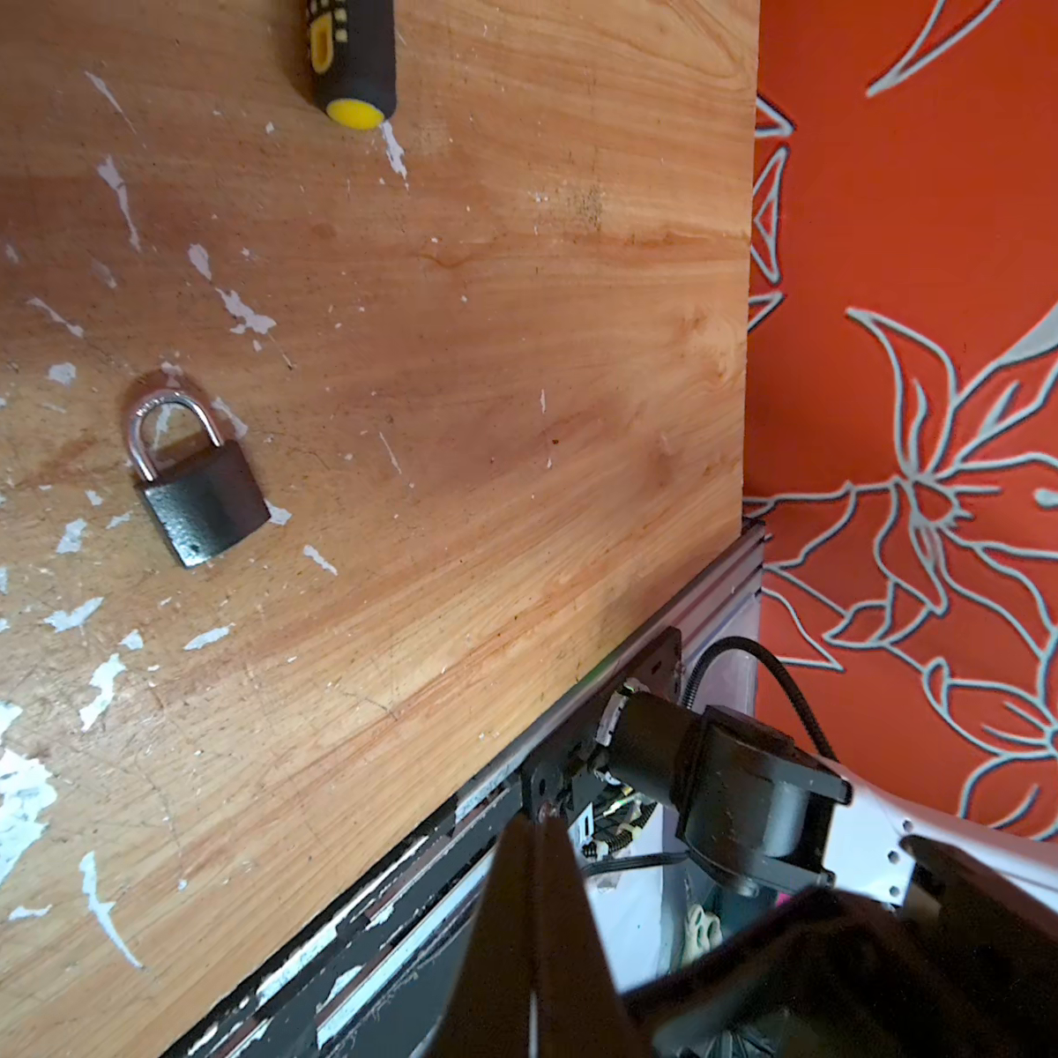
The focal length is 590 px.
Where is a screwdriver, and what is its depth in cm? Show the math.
Location: (347, 60)
Edges: (311, 65), (395, 63)
Size in pixels = sqrt((395 - 311)^2 + (65 - 63)^2) = 84 px
Actual size ≈ 2.7 cm
Depth = focal length * actual size / size in pixels = 590 * 2.7 / 84 = 19.0 cm
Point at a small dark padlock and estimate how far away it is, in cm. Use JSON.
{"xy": [206, 501], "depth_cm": 19.1}
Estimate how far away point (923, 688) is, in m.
0.604
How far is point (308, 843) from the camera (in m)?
0.255
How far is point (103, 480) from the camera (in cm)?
17.9
